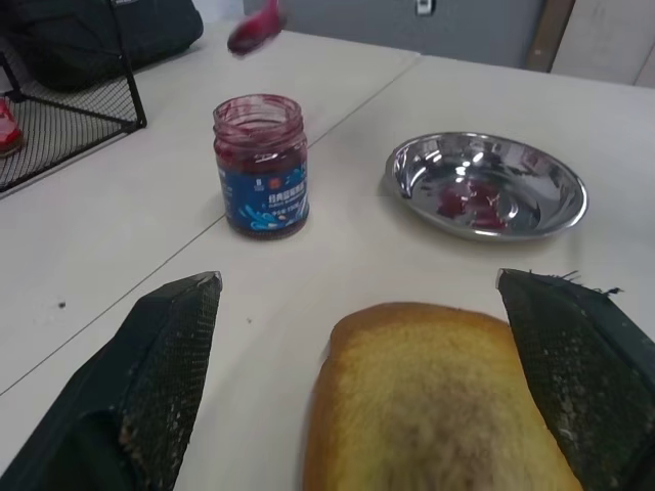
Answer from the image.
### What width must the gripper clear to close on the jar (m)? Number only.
0.053

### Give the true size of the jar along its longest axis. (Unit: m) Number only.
0.091

